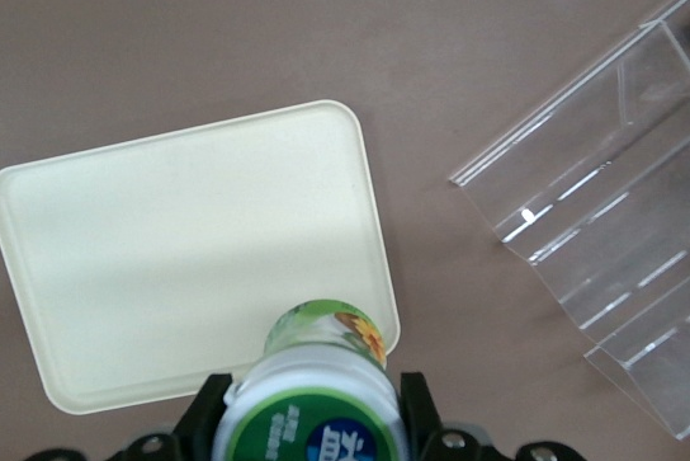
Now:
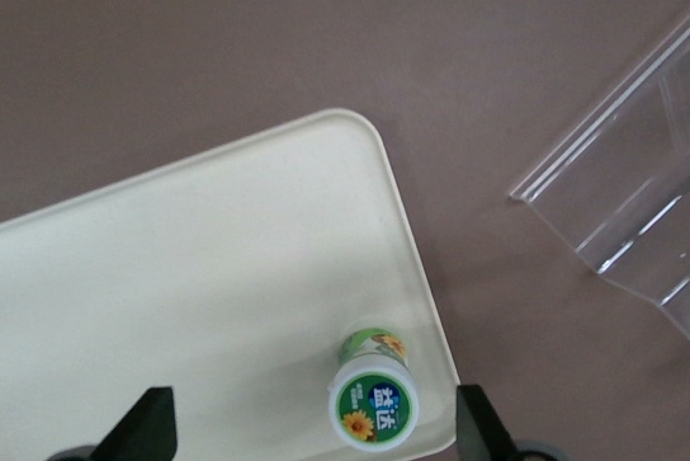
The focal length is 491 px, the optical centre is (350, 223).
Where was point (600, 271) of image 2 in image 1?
[505, 240]
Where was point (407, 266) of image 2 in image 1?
[368, 222]
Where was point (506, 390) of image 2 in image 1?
[430, 322]
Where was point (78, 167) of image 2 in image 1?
[125, 118]
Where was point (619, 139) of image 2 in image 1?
[533, 148]
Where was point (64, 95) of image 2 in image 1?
[119, 62]
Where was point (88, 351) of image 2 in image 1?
[119, 261]
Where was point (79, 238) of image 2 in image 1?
[121, 173]
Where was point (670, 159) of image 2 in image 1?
[567, 167]
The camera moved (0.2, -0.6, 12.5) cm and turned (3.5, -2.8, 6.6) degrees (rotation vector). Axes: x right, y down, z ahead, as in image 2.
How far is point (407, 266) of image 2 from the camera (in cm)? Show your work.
Same point in image 1: (368, 222)
Lens distortion: small
Without the rotation = (368, 222) rotated by (-3.5, 2.8, -6.6) degrees = (394, 249)
Shift in y = 249 - 266 = -17 px
Pixels from centre = 249 - 223 = 26 px
Depth = (focal length · move down - pixels from centre · move ahead) / shift = (491 · (-0.6) - 26 · 12.5) / (-17) = (-294.6 - 325) / (-17) = -619.6 / (-17) = 36.4 cm
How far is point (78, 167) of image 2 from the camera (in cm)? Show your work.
Same point in image 1: (125, 118)
Lens distortion: small
Without the rotation = (125, 118) rotated by (-3.5, 2.8, -6.6) degrees = (147, 175)
Shift in x = 147 - 78 = 69 px
Pixels from centre = 147 - 350 = -203 px
Depth = (focal length · move right - pixels from centre · move ahead) / shift = (491 · 0.2 - (-203) · 12.5) / 69 = (98.2 - (-2537.5)) / 69 = 2635.7 / 69 = 38.2 cm
